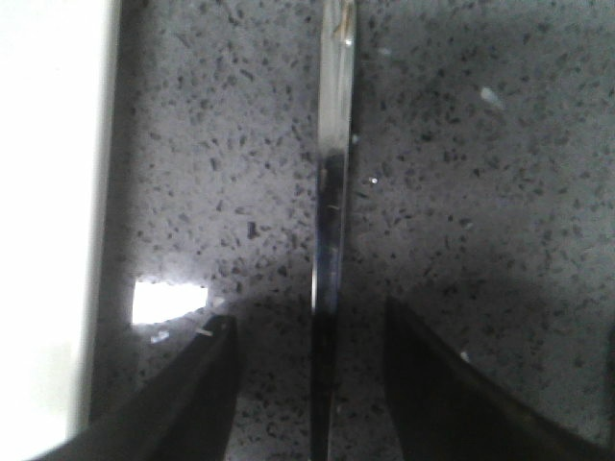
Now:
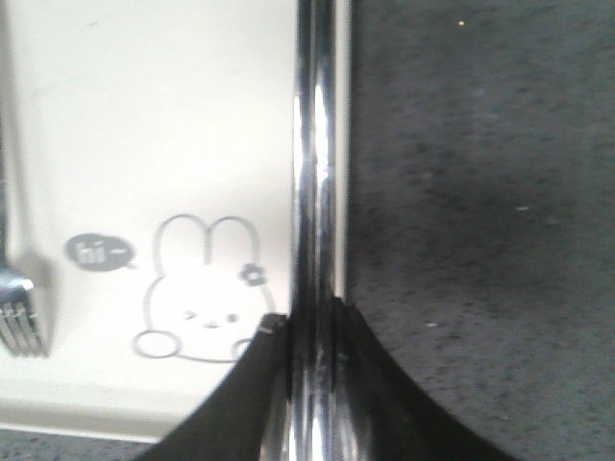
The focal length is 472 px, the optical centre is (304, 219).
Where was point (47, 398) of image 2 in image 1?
out of view
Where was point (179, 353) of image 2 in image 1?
out of view
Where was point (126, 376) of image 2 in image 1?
out of view
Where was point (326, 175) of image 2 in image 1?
moved
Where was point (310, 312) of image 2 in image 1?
moved
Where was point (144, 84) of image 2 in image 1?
out of view
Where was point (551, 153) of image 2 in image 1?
[502, 244]
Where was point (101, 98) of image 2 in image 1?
out of view
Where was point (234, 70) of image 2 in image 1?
out of view
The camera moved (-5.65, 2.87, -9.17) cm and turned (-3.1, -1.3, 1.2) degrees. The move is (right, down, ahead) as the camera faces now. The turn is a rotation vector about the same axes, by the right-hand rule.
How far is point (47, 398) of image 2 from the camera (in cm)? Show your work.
Same point in image 1: out of view, so can't triangulate
Estimated depth ≈ 23.0 cm
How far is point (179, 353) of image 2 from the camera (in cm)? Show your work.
Same point in image 1: out of view, so can't triangulate
Estimated depth ≈ 22.6 cm
